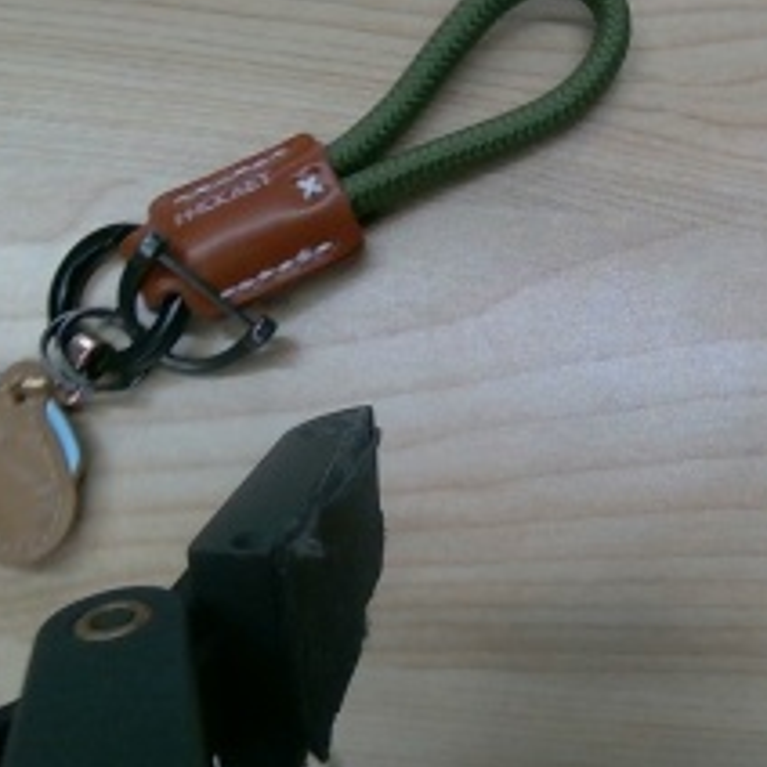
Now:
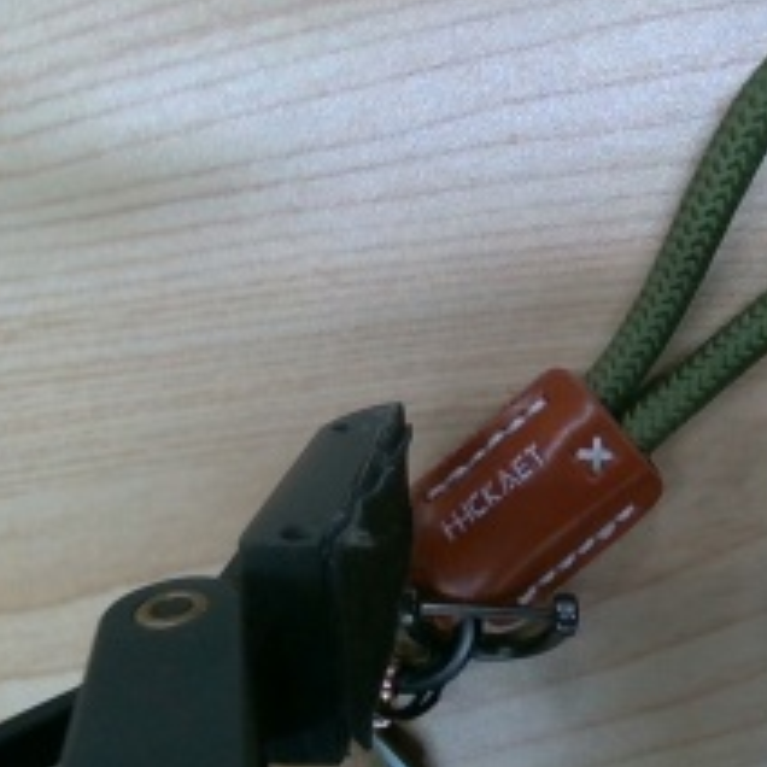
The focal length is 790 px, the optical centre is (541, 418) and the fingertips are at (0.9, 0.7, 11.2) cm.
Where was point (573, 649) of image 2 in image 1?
[269, 381]
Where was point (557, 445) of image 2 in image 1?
[280, 174]
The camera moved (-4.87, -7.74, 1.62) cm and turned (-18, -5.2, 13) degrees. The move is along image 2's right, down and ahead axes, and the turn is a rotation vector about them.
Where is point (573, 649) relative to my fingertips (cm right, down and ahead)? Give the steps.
In image 1: (269, 381)
Lens distortion: small
Corrected for the turn = (269, 381) rotated by (18, 5.2, -13) degrees = (305, 185)
Parallax in y = 185 - 649 = -464 px
Pixels from centre = 185 - 418 = -233 px
Depth = (focal length * move down - pixels from centre * move ahead) / parallax = (790 * (-7.74) - (-233) * 1.62) / (-464) = (-6114.6 - (-377.46)) / (-464) = -5737.14 / (-464) = 12.4 cm
Right of the camera = (x - centre x) * depth / focal length = (573 - 541) * 12.4 / 790 = 0.5 cm
Down from the camera = (y - centre y) * depth / focal length = (649 - 418) * 12.4 / 790 = 3.6 cm
From the fingertips = (right, down, depth) - fingertips = (0.5, 3.6, 12.4) - (0.9, 0.7, 11.2) = (-0.4, 2.9, 1.2) cm
Would closing now pinch that exact spot? no
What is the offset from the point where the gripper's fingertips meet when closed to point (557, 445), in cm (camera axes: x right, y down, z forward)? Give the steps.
In image 1: (280, 174)
Lens distortion: small
Corrected for the turn = (280, 174) rotated by (18, 5.2, -13) degrees = (241, -52)
Parallax in y = -52 - 445 = -497 px
Pixels from centre = -52 - 418 = -470 px
Depth = (focal length * move down - pixels from centre * move ahead) / parallax = (790 * (-7.74) - (-470) * 1.62) / (-497) = (-6114.6 - (-761.4)) / (-497) = -5353.2 / (-497) = 10.8 cm
Right of the camera = (x - centre x) * depth / focal length = (557 - 541) * 10.8 / 790 = 0.2 cm
Down from the camera = (y - centre y) * depth / focal length = (445 - 418) * 10.8 / 790 = 0.4 cm
From the fingertips = (right, down, depth) - fingertips = (0.2, 0.4, 10.8) - (0.9, 0.7, 11.2) = (-0.7, -0.3, -0.4) cm
Would closing now pinch that exact spot? yes
